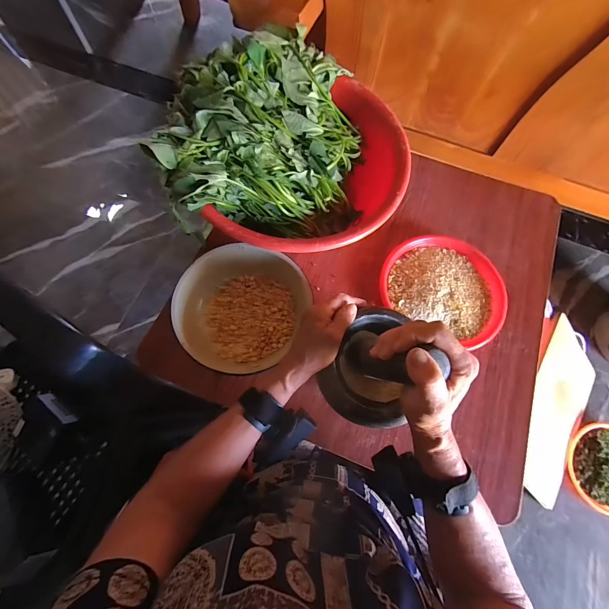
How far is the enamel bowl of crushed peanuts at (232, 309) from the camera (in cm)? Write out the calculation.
Opposite edges: (170, 301), (313, 301)
True size ≈ 20.9 cm
Apparent size = 313 − 170 = 143 px
Focal length ≈ 300 px
Distance = focal length × true size / apparent size = 300 × 20.9 / 143 = 43.8 cm
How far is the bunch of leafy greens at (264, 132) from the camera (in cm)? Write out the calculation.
Opposite edges: (139, 143), (362, 143)
True size ≈ 34.9 cm
Apparent size = 362 − 139 = 223 px
Distance = focal length × true size / apparent size = 300 × 34.9 / 223 = 47.0 cm
